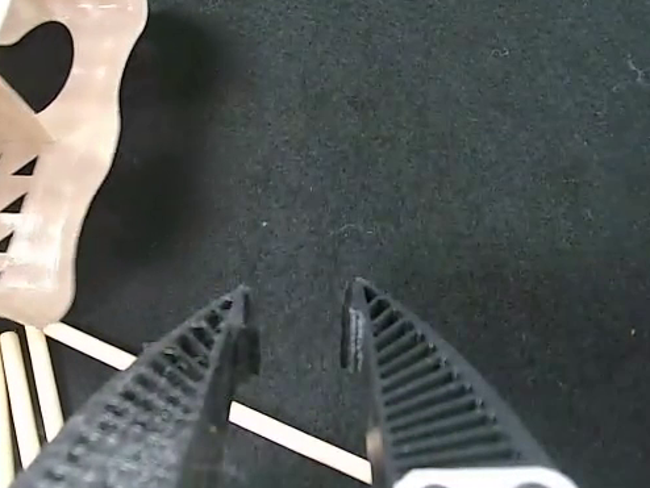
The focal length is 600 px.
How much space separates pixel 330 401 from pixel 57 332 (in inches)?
3.73

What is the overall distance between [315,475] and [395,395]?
9.2cm

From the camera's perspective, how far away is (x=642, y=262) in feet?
0.63

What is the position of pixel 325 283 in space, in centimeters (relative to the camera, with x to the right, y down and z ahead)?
(0.0, 1.3, 19.8)

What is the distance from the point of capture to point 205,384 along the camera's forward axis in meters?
0.10

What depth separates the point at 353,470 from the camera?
0.588 feet

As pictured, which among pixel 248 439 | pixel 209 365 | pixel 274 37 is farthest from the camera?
pixel 274 37

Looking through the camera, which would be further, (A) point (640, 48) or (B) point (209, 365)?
(A) point (640, 48)

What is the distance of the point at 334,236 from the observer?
203 mm

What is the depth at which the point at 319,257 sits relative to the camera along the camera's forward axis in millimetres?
201

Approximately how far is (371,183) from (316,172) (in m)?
0.02

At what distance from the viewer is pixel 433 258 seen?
0.20m

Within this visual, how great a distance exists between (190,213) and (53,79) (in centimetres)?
8.3

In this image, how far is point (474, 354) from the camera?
18.7 cm

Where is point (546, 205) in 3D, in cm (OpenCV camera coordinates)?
(7.3, -1.3, 20.0)

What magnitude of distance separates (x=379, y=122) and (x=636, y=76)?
90 millimetres

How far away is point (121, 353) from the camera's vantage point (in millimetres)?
195

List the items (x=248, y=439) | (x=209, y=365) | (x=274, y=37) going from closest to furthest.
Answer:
(x=209, y=365)
(x=248, y=439)
(x=274, y=37)

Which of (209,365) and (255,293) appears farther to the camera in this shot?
(255,293)

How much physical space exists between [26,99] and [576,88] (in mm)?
205

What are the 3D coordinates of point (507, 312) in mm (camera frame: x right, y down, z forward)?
(57, 21, 190)

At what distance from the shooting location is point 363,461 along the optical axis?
0.592 ft

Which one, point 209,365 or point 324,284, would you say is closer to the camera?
point 209,365
